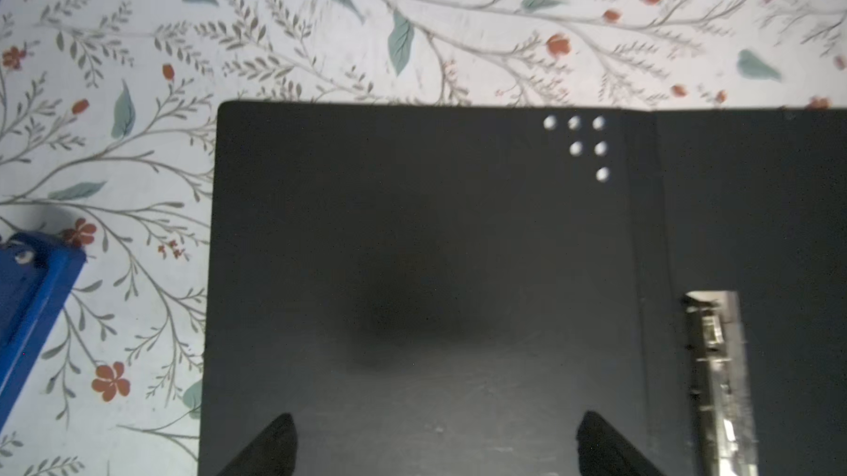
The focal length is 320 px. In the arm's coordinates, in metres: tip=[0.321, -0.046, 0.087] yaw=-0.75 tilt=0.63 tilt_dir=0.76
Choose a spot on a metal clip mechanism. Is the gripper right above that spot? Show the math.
Metal clip mechanism: pixel (728, 442)
Going straight down, the gripper lands at: (427, 377)
Gap right in the image ≈ 0.161 m
Gap up in the image ≈ -0.033 m
Image right, in the arm's axes = (cos(yaw), sin(yaw)) = (cos(-0.75), sin(-0.75)) = (0.732, -0.682)
Image up, in the arm's axes = (-sin(yaw), cos(yaw)) = (0.682, 0.732)
Move = gap right · image right + gap up · image up = 0.161 · (0.732, -0.682) + (-0.033) · (0.682, 0.732) = (0.095, -0.134) m
Goal = tip + move = (0.321, -0.046) + (0.095, -0.134) = (0.416, -0.180) m
Length of the move = √(0.095² + (-0.134)²) = 0.164 m
Lined up (within 0.02 m)? 0.164 ≥ 0.02, so no
